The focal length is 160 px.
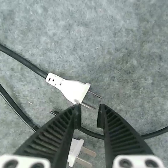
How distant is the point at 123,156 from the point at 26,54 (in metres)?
0.122

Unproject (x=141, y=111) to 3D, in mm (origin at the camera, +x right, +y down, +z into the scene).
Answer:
(58, 27, 158)

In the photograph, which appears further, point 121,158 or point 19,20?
point 19,20

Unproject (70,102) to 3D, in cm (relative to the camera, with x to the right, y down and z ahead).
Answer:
(-1.3, 1.9, 15.7)

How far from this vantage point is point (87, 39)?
150mm

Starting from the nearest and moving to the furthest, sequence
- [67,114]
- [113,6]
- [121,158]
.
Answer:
[121,158]
[67,114]
[113,6]

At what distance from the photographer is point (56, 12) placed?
14.7 cm

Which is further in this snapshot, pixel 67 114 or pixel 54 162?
pixel 67 114

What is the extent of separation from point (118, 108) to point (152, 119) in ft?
0.121

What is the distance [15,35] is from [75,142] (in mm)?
116

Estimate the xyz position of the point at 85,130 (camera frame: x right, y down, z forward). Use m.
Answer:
(0.002, 0.046, 0.157)

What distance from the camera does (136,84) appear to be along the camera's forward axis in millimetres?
155

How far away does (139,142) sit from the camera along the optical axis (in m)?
0.087

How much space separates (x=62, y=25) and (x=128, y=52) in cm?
6.7

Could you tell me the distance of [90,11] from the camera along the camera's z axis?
0.480ft

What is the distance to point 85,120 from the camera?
0.522ft

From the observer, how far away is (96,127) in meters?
0.160

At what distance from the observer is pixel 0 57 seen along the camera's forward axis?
15.2 centimetres

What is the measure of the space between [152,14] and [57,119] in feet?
0.415

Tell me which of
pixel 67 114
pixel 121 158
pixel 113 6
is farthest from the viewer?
pixel 113 6

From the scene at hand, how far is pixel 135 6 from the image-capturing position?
0.477ft

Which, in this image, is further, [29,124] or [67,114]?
[29,124]

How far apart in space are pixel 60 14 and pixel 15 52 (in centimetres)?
5.5
